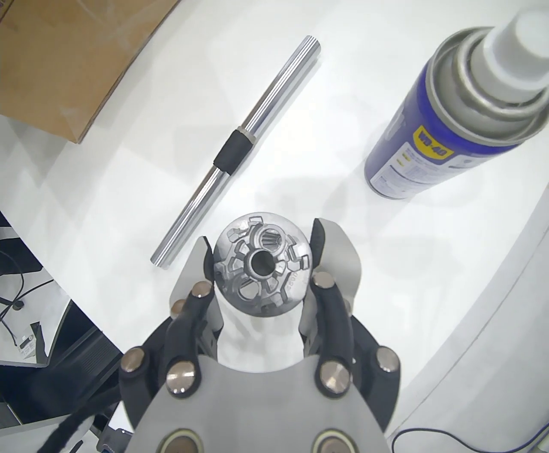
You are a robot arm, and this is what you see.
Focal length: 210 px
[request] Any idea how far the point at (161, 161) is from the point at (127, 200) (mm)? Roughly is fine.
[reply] ~55 mm
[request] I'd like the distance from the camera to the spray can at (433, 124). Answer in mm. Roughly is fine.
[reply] Approximately 69 mm.
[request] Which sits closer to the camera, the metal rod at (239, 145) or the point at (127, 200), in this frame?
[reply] the metal rod at (239, 145)
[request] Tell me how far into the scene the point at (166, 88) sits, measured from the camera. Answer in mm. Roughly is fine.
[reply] About 200 mm.
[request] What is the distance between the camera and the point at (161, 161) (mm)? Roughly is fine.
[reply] It's roughly 199 mm from the lens.
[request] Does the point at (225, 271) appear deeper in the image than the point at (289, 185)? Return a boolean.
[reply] False
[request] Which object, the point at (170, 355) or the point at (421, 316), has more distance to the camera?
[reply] The point at (421, 316) is further.
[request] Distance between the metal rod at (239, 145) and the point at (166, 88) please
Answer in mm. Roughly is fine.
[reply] 116 mm
